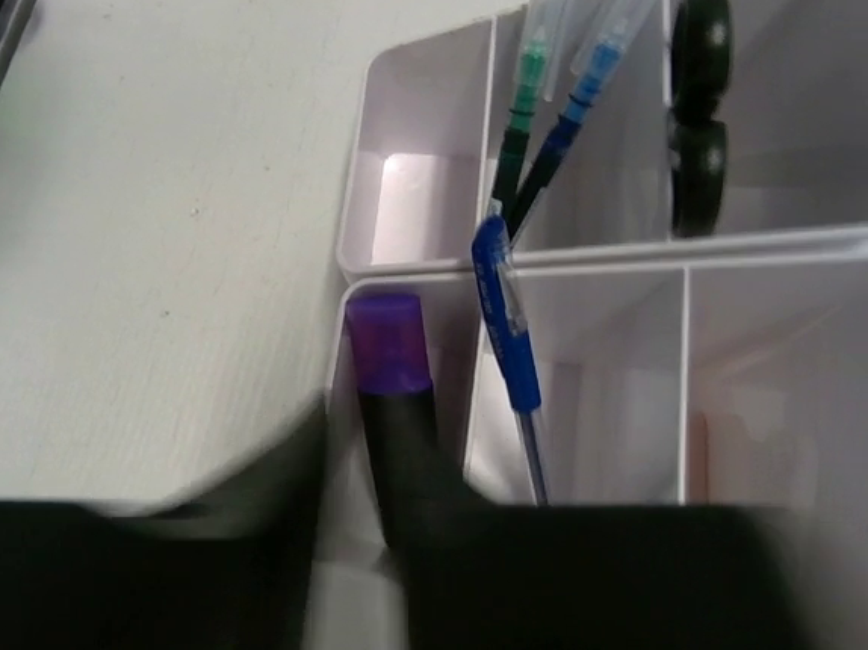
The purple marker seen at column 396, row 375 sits 45 mm from the gripper's fingertips.
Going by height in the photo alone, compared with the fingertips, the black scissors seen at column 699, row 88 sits higher.
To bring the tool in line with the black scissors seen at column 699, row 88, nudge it right.
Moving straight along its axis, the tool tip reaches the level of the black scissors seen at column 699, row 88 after 54 mm.
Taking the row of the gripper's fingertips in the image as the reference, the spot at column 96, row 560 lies below it.
